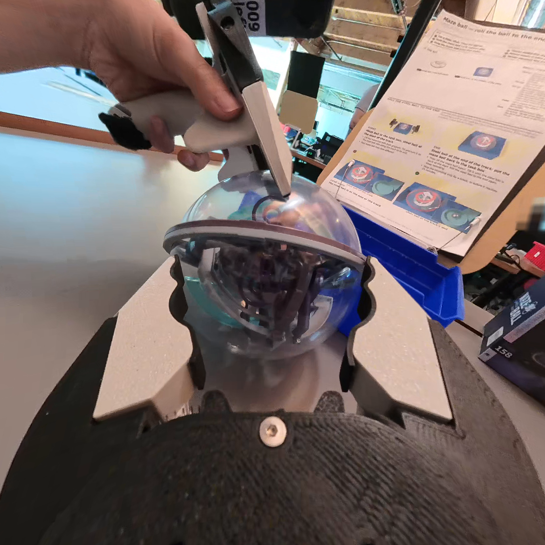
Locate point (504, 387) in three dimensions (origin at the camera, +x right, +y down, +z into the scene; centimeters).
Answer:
(32.7, 16.2, 32.2)

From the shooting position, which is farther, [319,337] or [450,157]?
[450,157]

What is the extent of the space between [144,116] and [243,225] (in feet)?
0.480

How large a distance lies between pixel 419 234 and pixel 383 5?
20.907 feet

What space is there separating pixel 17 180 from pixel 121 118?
27.4 cm

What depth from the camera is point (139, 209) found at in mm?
367

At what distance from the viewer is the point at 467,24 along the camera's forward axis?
17.77 inches

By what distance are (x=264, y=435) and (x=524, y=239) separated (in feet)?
7.751

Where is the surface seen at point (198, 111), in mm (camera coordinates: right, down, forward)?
(-57, -123, 176)

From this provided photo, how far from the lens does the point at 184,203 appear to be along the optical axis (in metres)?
0.445

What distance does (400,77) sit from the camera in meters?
0.470

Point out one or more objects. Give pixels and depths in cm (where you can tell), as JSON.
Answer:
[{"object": "grey equator ring", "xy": [265, 233]}, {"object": "instruction sheet", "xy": [442, 132], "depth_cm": 42.0}, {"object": "dark box", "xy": [516, 339], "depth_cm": 32.5}]

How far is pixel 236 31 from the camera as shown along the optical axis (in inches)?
5.10

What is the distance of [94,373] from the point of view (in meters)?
0.065

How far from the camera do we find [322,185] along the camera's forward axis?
0.477 m

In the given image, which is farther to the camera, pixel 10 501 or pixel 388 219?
pixel 388 219

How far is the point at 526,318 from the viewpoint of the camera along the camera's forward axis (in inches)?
12.65

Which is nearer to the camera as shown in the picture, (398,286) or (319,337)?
(398,286)
